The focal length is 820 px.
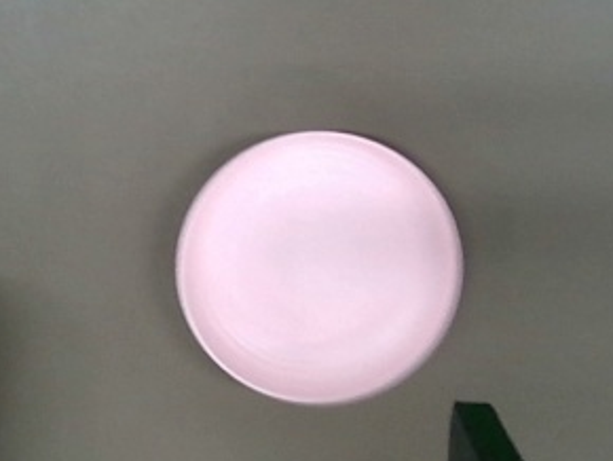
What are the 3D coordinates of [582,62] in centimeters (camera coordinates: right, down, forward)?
(19.5, -12.0, 58.1)

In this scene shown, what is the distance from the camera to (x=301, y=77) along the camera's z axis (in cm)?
57.3

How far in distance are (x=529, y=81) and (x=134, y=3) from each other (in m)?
0.284

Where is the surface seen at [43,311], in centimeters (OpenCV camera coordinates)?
(-19.5, 6.0, 60.6)

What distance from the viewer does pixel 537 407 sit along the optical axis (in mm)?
645

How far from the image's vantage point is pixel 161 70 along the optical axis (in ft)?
1.859

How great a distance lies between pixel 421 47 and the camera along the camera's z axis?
573mm

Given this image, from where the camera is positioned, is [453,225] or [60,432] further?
[60,432]

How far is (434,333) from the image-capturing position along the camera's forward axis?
605mm

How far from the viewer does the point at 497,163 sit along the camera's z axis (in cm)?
59.7

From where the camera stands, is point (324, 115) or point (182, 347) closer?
point (324, 115)

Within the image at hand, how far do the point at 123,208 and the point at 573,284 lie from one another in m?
0.335

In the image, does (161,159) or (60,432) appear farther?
(60,432)

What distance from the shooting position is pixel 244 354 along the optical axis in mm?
610

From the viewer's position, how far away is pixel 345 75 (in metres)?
0.575

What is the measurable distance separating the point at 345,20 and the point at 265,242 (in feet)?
0.554

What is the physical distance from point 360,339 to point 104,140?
0.236 m

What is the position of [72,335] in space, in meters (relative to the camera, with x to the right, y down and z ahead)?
(-0.174, 0.077, 0.612)

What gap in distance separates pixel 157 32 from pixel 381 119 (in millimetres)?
170

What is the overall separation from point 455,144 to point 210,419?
0.275m

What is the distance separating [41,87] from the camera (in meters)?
0.564
